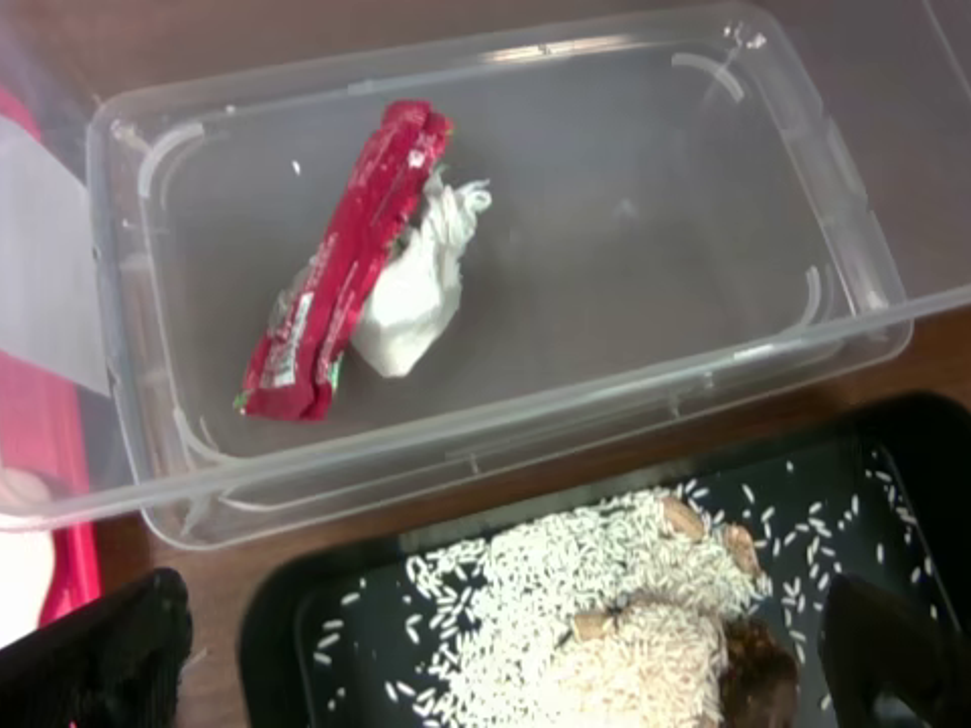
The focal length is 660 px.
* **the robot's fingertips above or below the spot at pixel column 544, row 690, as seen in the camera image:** Above
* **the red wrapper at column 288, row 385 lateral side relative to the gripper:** Left
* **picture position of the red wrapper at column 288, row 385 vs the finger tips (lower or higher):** Higher
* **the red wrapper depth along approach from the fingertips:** 4.6 in
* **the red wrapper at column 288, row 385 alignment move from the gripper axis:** Left by 2.8 in / down by 0.9 in
